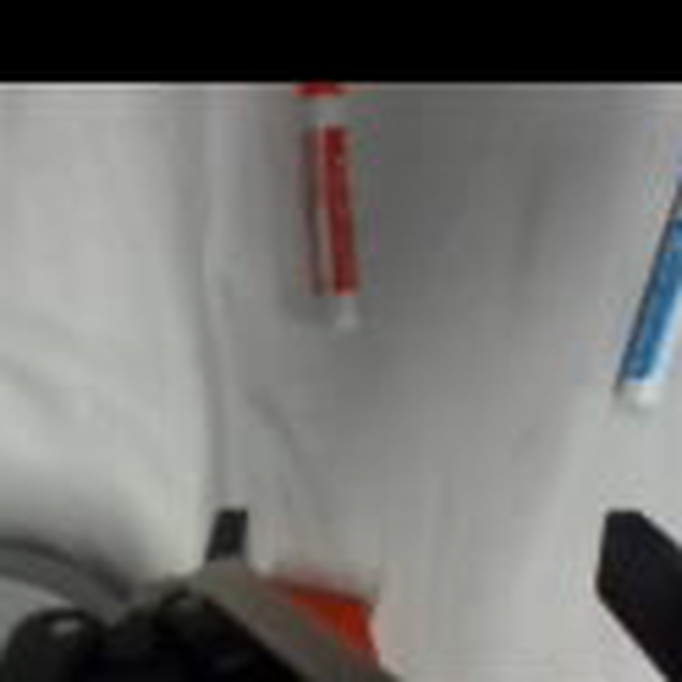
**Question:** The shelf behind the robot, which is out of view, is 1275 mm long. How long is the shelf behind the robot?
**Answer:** 1275 mm

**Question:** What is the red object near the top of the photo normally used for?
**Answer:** It is a marker, normally used for writing or drawing.

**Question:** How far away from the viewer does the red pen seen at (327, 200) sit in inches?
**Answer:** 11.3

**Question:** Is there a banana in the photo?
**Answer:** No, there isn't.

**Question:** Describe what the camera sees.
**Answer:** A red marker and a blue marker lie on a wrinkled white cloth. Dark gripper parts show along the bottom, with an orange-red object partly hidden behind them and a round grey-white shape in the lower left corner.

